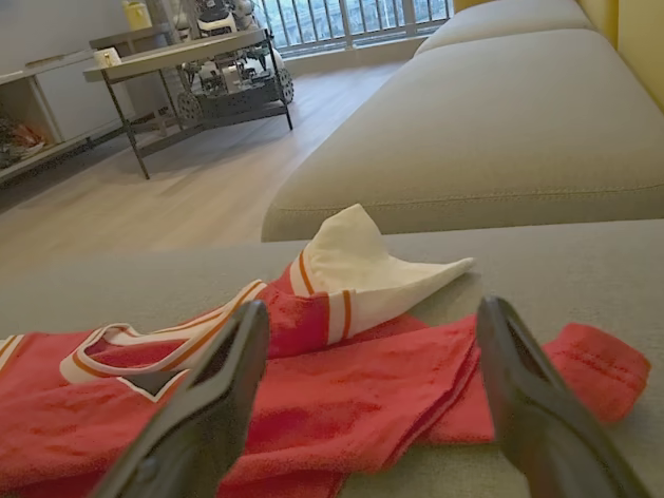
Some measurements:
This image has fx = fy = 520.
The picture puts the garment at (321, 385) at a depth of 0.268 m.
Comparing the low table at (194, 50) with pixel (429, 238), the object at greater depth is the low table at (194, 50).
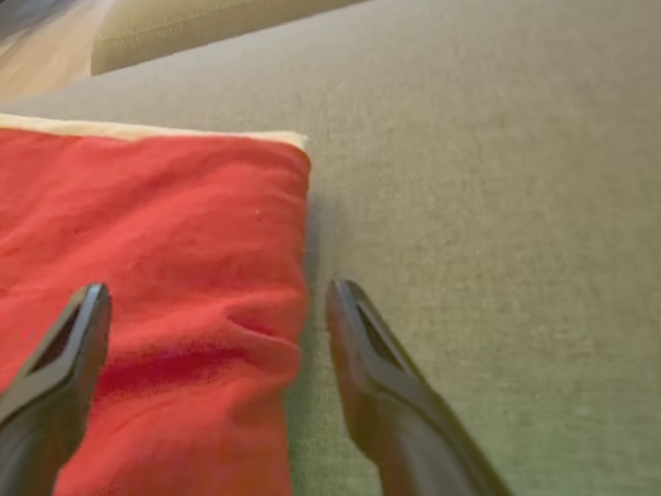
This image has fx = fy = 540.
The picture puts pixel (218, 152) at a depth of 0.165 m.
Comparing pixel (412, 252) with pixel (102, 329), the object at greater depth is pixel (412, 252).
